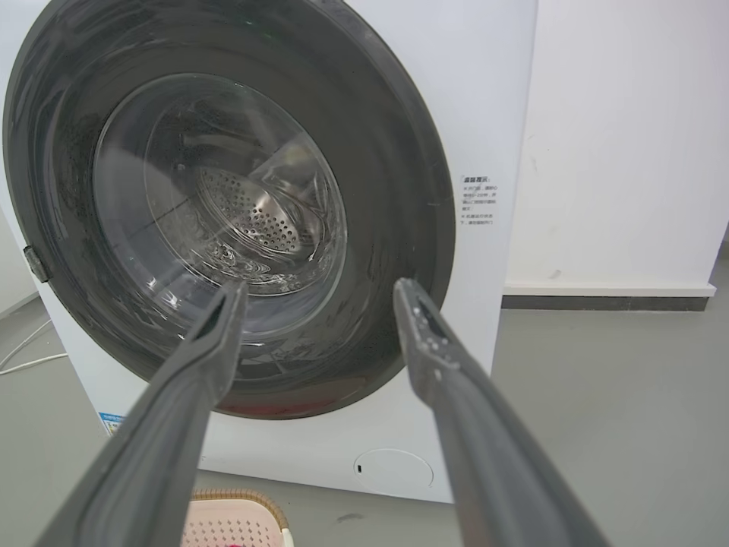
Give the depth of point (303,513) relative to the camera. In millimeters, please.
611 millimeters
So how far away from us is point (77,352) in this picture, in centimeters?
53.7 centimeters
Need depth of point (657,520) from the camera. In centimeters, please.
59.9 centimeters
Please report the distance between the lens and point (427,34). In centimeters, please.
31.3 centimeters
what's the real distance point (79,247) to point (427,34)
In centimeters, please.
45.0 centimeters
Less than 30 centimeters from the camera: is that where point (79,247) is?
no
